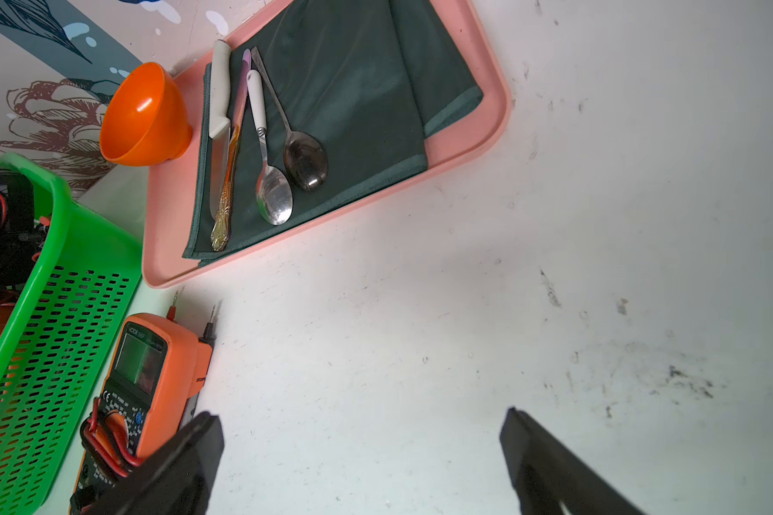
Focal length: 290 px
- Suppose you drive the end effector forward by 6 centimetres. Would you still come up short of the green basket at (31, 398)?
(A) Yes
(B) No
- A
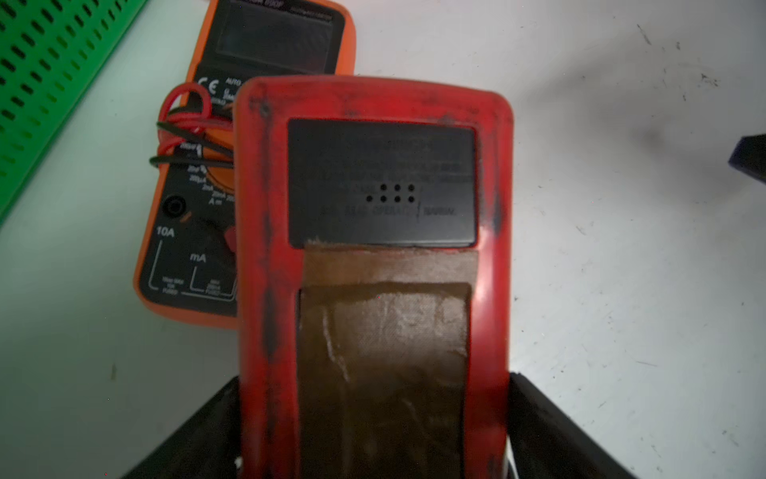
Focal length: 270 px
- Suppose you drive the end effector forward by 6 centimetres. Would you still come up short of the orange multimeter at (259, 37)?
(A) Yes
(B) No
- A
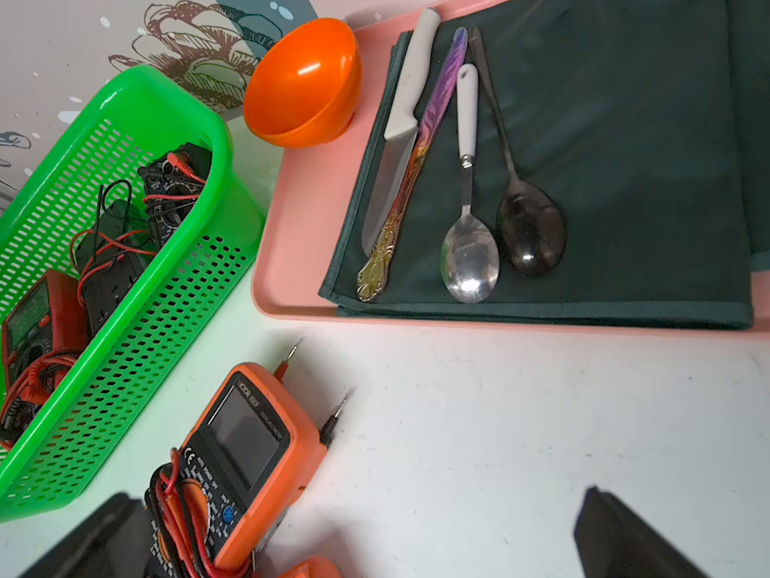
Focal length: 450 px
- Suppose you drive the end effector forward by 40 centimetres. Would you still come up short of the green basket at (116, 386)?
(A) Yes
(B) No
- B
